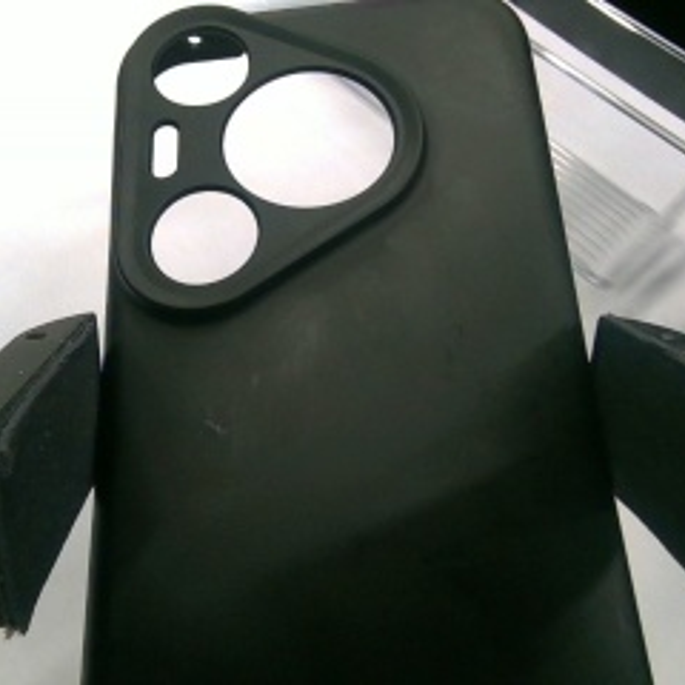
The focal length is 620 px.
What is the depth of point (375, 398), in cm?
8.8
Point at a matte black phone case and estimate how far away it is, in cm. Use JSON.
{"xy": [358, 535], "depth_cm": 8.3}
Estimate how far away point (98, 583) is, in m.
0.087
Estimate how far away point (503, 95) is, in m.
0.104
